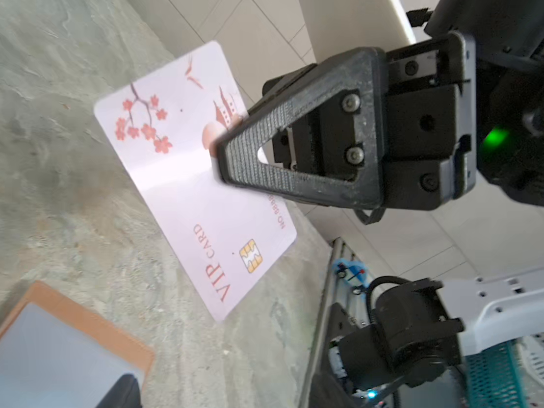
Of the spot at pixel column 465, row 388 and the spot at pixel column 85, row 40, the one with the larger depth is the spot at pixel column 465, row 388.
The spot at pixel column 273, row 341 has a depth from the camera of 0.380 m.
Of the spot at pixel column 147, row 56 and the spot at pixel column 513, row 172, the more remote from the camera is the spot at pixel column 147, row 56.
Seen from the camera, the spot at pixel column 162, row 266 lies at a depth of 0.309 m.
